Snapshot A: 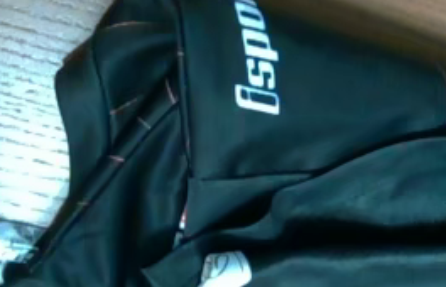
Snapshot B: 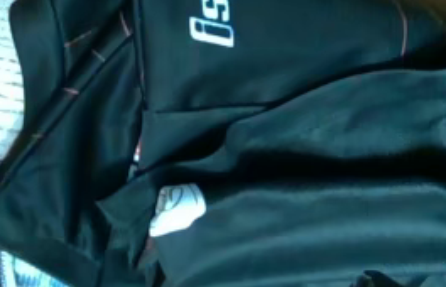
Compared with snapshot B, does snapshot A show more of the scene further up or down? up
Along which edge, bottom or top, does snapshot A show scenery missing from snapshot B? top
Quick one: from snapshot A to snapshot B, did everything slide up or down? up
